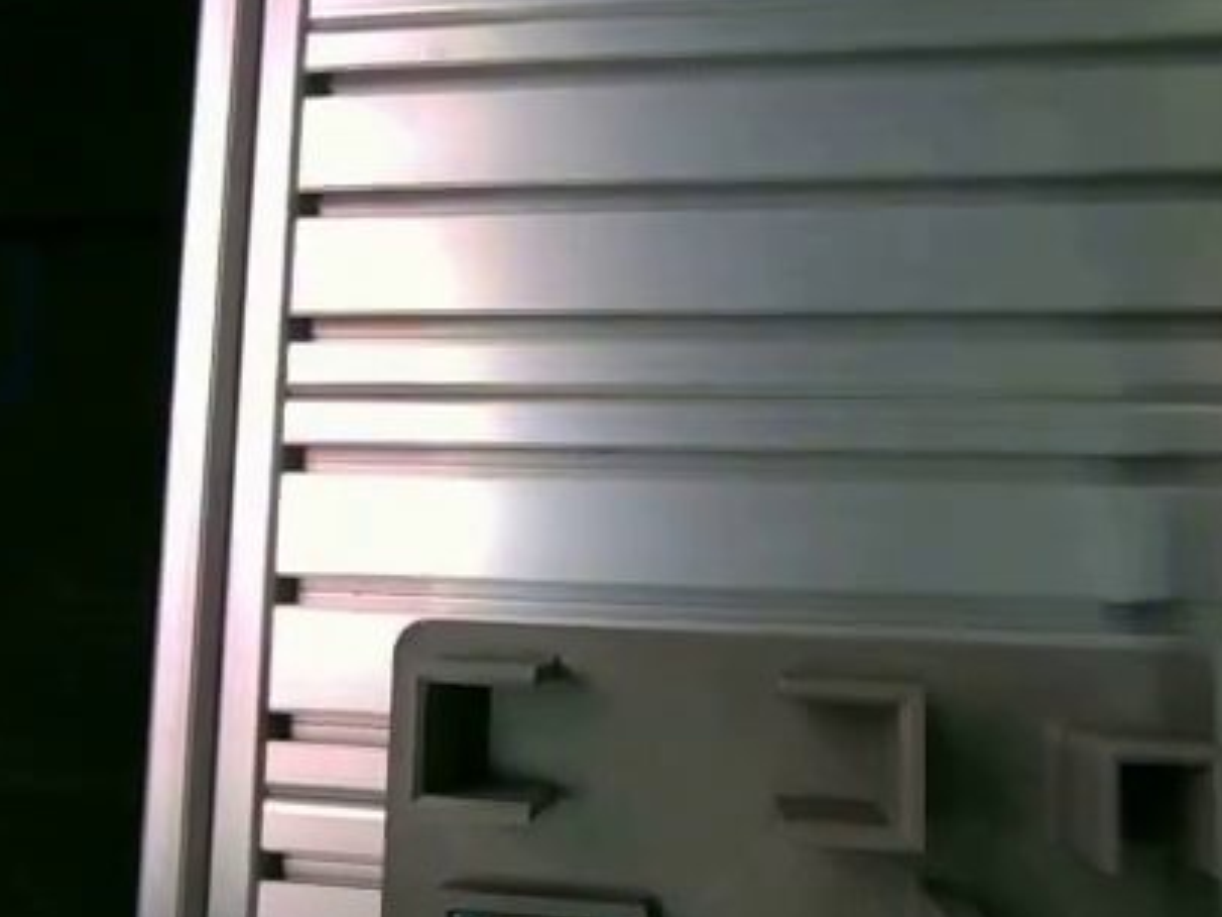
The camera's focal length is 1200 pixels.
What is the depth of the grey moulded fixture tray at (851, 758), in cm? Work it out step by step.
Actual span ~ 22.0 cm
Opposite edges: (386, 873), (1217, 908)
Span in the image = sqrt((1217 - 386)**2 + (908 - 873)**2) = 832 px
Depth = focal length * actual span / span in the image = 1200 * 22.0 / 832 = 31.7 cm
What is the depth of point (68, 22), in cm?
134.5
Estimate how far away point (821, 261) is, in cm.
33.9
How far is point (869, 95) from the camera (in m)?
0.34
